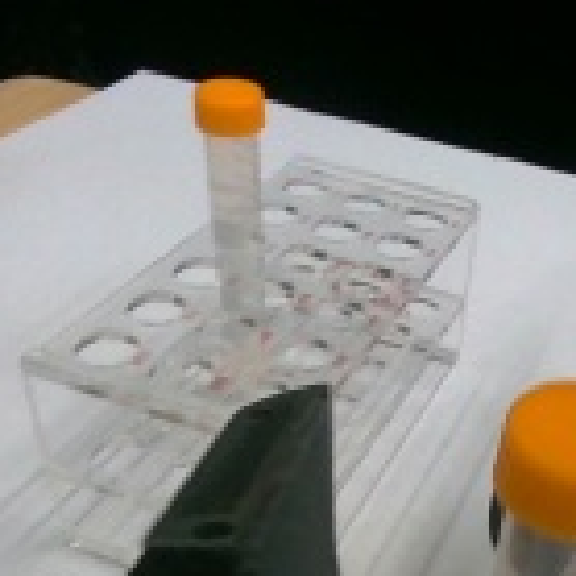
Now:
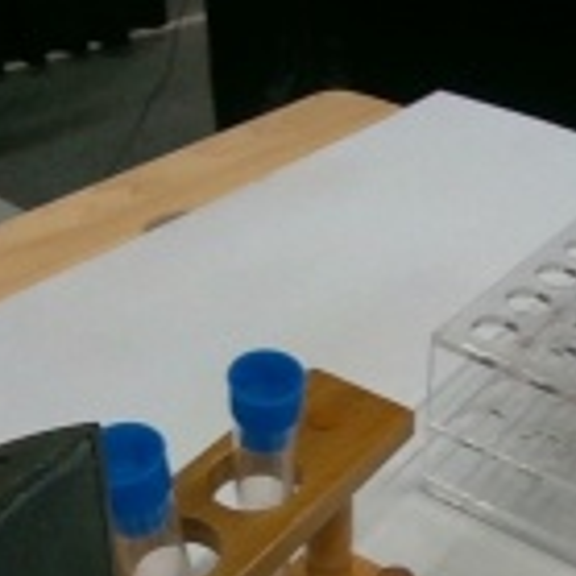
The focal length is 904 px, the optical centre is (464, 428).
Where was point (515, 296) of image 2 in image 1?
[144, 303]
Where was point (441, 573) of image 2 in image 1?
out of view
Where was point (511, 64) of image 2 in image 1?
[259, 42]
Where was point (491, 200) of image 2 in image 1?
[189, 189]
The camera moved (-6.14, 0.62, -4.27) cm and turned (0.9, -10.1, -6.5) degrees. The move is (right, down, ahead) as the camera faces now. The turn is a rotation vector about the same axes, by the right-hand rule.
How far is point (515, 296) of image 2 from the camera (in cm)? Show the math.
In image 1: (144, 303)
Lens distortion: small
With the camera's turn undone = (144, 303) rotated by (-0.9, 10.1, 6.5) degrees = (329, 298)
Parallax in x = 329 − 515 = -186 px
Pixels from centre = 329 − 464 = -135 px
Depth = (focal length × move right − pixels from centre × move ahead) ÷ parallax = (904 × (-6.14) − (-135) × (-4.27)) ÷ (-186) = (-5550.56 − 576.45) ÷ (-186) = -6127.01 ÷ (-186) = 32.9 cm
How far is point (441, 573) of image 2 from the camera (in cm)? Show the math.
In image 1: out of view, so can't triangulate
Depth by eye ≈ 31.4 cm
